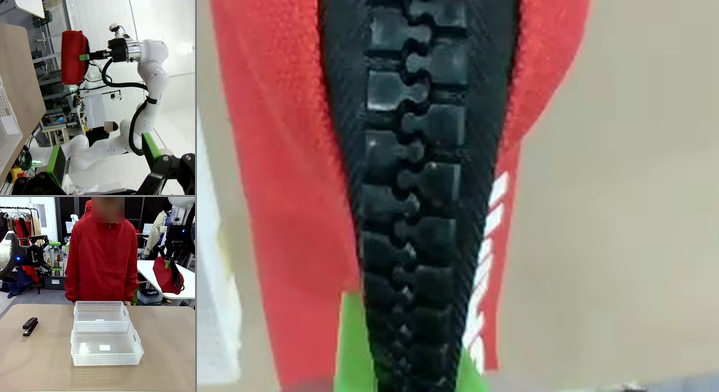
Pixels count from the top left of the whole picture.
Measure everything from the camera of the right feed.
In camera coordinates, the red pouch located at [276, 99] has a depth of 9.6 cm.
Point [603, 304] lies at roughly 59.2 cm from the camera.
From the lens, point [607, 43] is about 50.0 cm away.
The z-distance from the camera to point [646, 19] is 49.5 cm.
